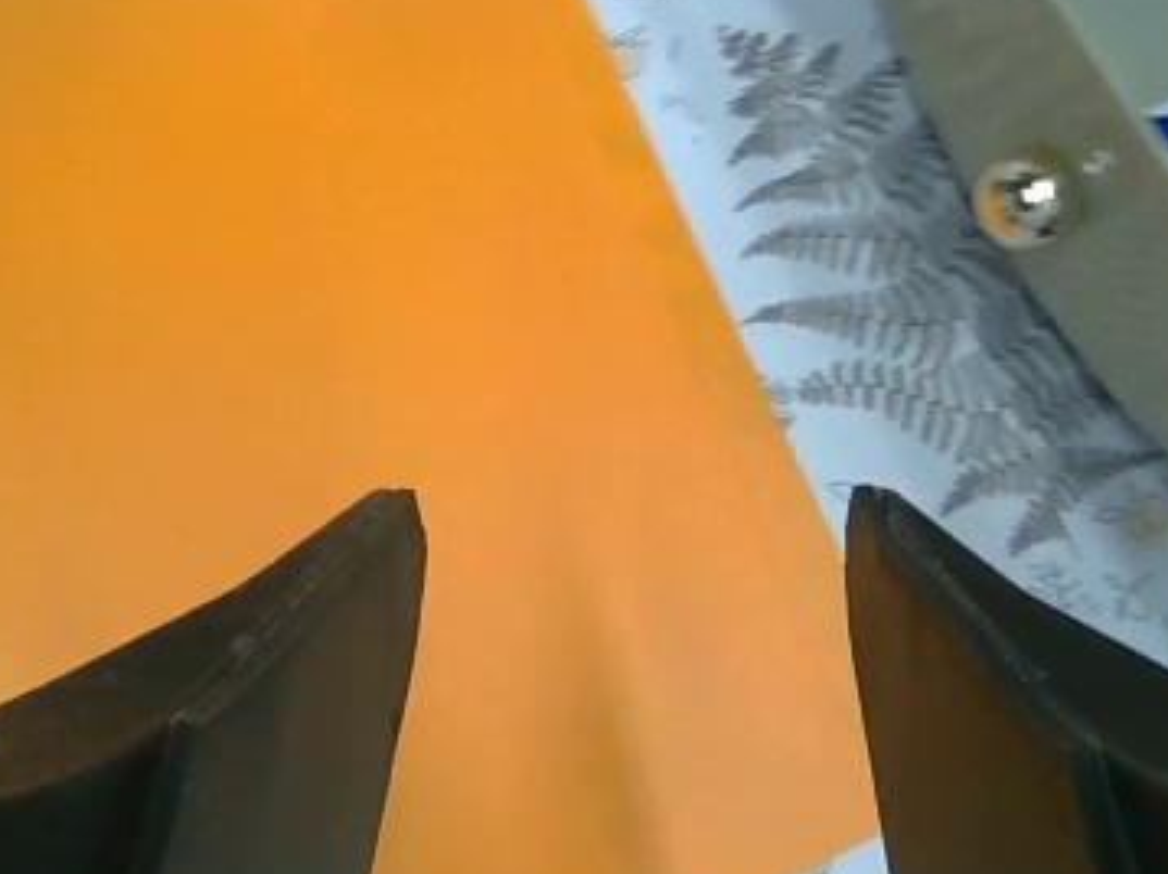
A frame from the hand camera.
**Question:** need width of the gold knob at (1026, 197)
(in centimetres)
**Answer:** 2.1

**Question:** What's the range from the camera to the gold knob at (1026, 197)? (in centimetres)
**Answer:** 26.8

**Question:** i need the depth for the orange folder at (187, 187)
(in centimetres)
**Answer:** 31.0

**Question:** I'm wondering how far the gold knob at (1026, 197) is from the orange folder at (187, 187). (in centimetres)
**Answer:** 19.5

